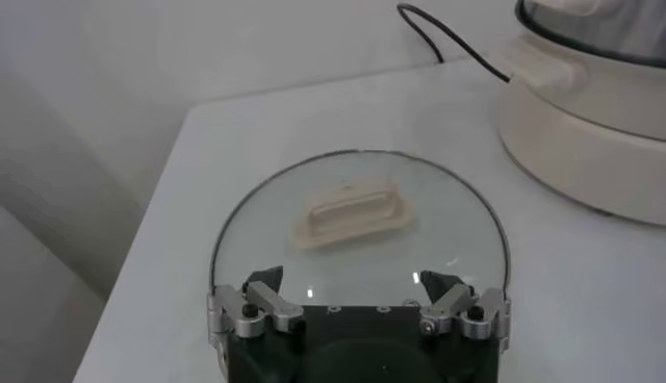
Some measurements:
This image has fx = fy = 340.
At what distance from the camera does the spot at [607, 88] appear? Answer in centimeters. Format: JSON
Answer:
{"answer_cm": 27.0}
Which of the two, the spot at [423, 243] or the spot at [110, 83], is further from the camera? Format: JSON
Answer:
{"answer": "spot at [110, 83]"}
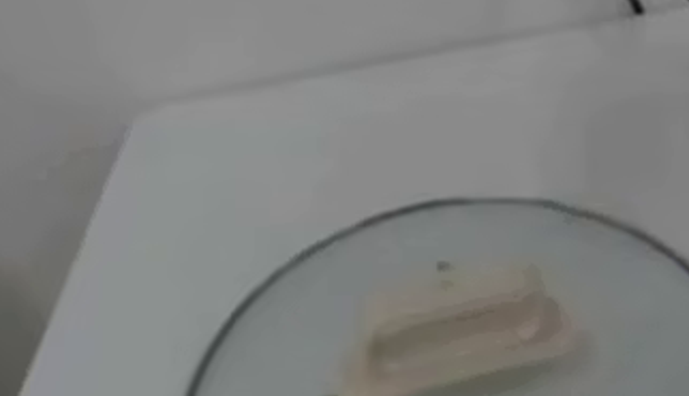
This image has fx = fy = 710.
At what distance from the camera does the spot at [405, 7] appear? Answer in centimeters. Format: JSON
Answer:
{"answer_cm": 60.5}
Which of the two, the spot at [253, 127] or the spot at [685, 294], is further from the camera? Format: JSON
Answer:
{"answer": "spot at [253, 127]"}
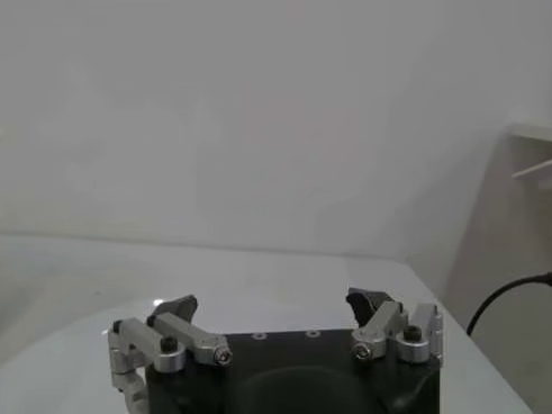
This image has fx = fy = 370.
At what distance from the camera does the spot at [220, 275] appear? Answer in centimeters. Format: JSON
Answer:
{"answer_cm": 49.3}
